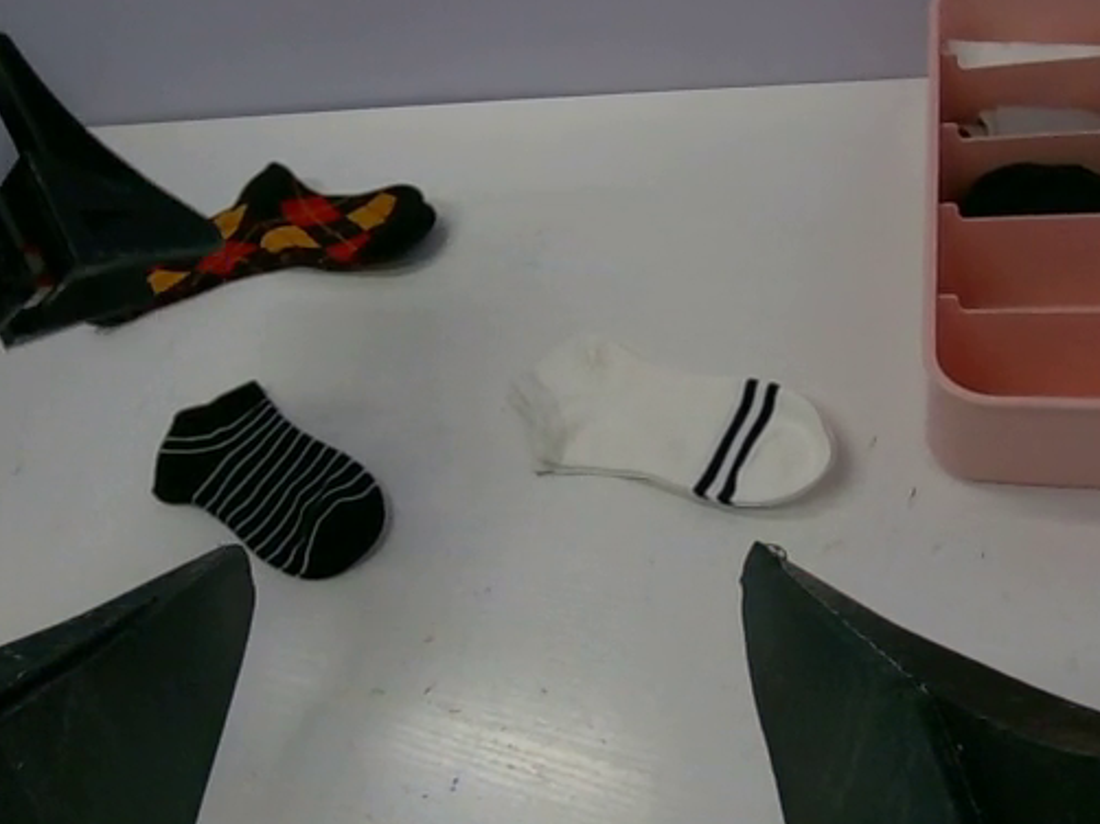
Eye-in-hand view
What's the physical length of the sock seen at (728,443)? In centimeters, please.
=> 19.5cm
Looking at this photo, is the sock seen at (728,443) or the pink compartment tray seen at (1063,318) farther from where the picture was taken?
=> the sock
